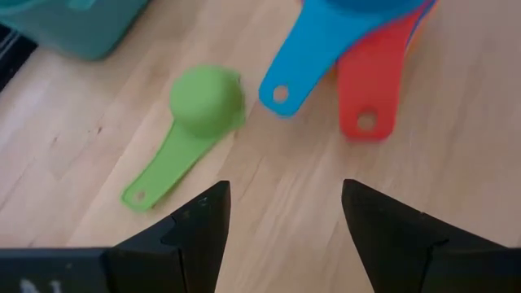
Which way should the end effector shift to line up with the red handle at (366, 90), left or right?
Right for the red handle at (366, 90).

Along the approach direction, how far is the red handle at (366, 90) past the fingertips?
That'd be 0.049 meters.

